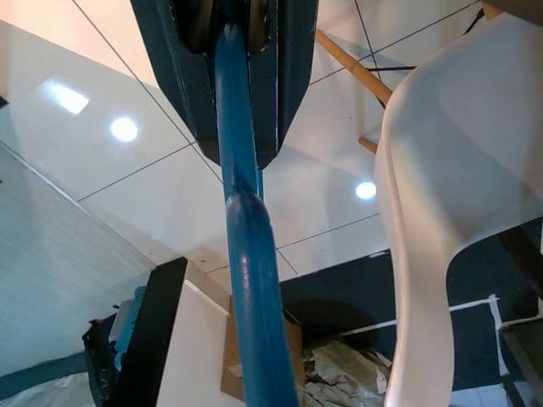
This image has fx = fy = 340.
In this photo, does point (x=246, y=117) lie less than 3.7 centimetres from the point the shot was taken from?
No

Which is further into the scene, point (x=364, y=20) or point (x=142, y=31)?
Point (x=364, y=20) is deeper.

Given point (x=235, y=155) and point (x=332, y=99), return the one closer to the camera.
Looks like point (x=235, y=155).

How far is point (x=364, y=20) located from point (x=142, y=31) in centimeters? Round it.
It's about 92 centimetres.

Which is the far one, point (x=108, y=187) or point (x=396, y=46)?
Point (x=108, y=187) is the more distant one.

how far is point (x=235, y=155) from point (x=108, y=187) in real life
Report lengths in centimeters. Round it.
My estimate is 124 centimetres.

